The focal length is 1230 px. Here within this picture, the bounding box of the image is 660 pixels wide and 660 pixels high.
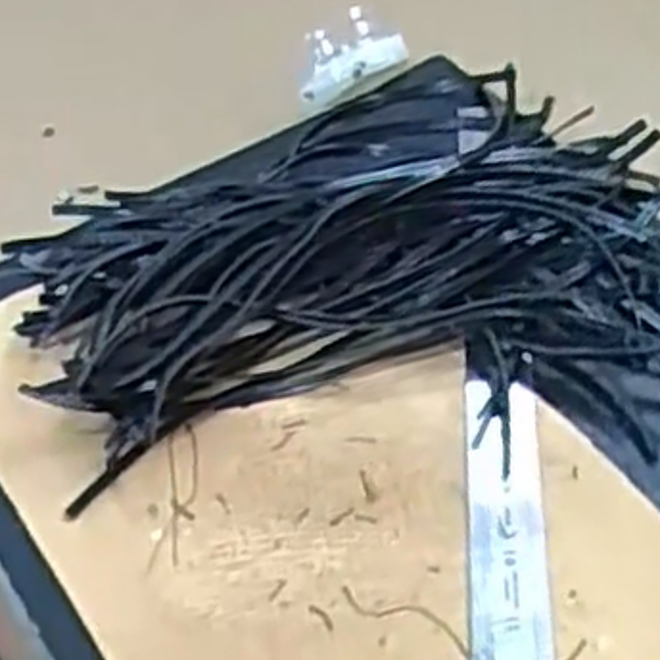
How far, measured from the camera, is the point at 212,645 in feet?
1.365

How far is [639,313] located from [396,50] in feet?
0.674

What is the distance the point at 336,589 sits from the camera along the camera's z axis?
1.389 feet

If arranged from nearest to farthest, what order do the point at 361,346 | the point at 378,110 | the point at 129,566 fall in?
1. the point at 129,566
2. the point at 361,346
3. the point at 378,110

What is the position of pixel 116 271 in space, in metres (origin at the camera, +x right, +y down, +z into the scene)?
(-0.086, -0.024, 0.510)

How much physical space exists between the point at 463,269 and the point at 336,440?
0.279 feet

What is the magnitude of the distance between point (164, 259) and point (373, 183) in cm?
9.2

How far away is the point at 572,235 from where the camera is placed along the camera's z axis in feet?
1.597

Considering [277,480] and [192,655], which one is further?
[277,480]

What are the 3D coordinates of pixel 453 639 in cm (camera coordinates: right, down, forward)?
(4.0, 10.1, 40.3)

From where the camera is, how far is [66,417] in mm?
489

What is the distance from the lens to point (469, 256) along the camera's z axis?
0.490m

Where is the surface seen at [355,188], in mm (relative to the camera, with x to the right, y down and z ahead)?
(11, -59, 516)

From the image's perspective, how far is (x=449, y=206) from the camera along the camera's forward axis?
0.502 metres

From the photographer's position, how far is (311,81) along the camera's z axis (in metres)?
0.595

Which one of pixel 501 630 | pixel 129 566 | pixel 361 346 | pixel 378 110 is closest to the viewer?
pixel 501 630

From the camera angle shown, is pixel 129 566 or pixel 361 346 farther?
pixel 361 346

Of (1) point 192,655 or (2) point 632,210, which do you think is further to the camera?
(2) point 632,210

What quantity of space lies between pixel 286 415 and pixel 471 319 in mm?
80

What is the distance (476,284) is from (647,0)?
0.292m

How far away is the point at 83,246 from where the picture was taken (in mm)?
513

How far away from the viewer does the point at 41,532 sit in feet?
1.499

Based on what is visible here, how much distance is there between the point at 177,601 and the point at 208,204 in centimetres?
17.7
